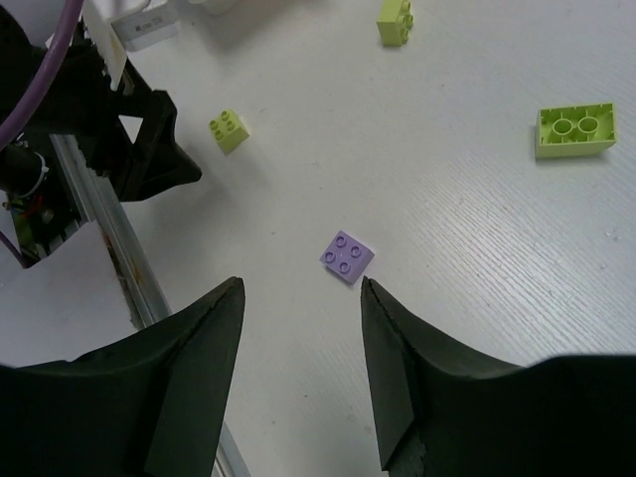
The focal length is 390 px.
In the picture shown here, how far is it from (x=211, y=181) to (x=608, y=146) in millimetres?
356

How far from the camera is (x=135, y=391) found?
0.06m

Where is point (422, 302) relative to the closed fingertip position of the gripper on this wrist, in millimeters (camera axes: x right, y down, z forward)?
(89, 29, 157)

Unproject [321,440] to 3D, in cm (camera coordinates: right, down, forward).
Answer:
(0.2, 15.5, 30.6)

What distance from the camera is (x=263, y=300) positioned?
36.0 cm

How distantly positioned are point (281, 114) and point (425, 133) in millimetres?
155

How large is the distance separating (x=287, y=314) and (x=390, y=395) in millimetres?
260

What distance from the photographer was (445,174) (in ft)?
1.08

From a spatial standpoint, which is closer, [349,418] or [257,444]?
[349,418]

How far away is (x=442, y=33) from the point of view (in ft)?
1.20

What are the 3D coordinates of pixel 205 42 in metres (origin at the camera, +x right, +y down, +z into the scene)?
(-0.144, -0.258, 0.492)

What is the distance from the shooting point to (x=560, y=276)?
27.5 cm

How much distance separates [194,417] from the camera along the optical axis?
91 mm

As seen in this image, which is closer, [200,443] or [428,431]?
[428,431]

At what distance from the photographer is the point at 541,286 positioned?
278 mm

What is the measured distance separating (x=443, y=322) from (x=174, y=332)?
0.808 feet

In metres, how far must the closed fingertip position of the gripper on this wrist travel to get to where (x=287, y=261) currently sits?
0.21

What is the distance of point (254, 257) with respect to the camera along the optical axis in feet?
1.23

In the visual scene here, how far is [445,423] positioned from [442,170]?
0.989 ft

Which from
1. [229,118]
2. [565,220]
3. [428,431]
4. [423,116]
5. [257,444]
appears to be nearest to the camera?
[428,431]

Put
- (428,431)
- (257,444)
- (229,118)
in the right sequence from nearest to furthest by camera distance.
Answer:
(428,431)
(257,444)
(229,118)

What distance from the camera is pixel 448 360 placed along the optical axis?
0.07m

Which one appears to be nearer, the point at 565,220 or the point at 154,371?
the point at 154,371

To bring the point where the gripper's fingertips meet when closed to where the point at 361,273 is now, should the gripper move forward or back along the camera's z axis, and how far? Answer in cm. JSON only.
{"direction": "forward", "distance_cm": 18.1}

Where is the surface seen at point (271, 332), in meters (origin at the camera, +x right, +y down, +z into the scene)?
(-0.042, 0.079, 0.348)

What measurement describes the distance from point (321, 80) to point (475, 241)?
0.754ft

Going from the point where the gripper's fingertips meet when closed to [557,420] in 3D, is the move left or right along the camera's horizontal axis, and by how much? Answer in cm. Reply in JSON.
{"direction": "right", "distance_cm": 2.8}
